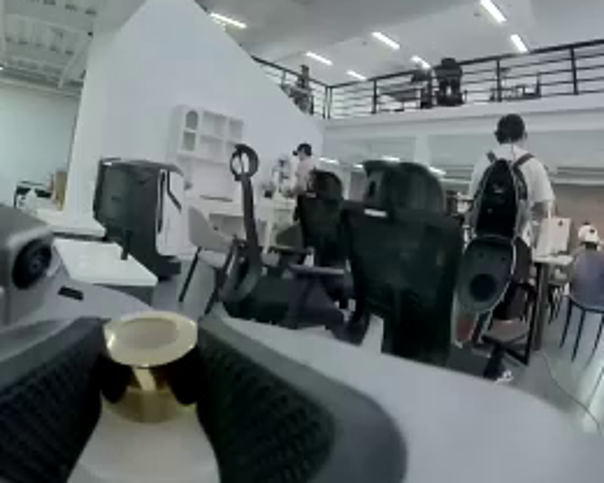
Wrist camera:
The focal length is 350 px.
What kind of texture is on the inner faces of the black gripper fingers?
a bumpy, grid-like texture
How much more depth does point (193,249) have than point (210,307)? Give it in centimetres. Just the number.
89
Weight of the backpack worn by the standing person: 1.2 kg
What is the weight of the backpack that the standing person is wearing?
The backpack weighs 1.2 kg.
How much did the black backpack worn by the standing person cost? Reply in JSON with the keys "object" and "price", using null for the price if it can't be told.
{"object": "black backpack", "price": null}
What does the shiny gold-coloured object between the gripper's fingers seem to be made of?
It seems to be made of metal, possibly brass.
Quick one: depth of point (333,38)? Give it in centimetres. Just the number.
650
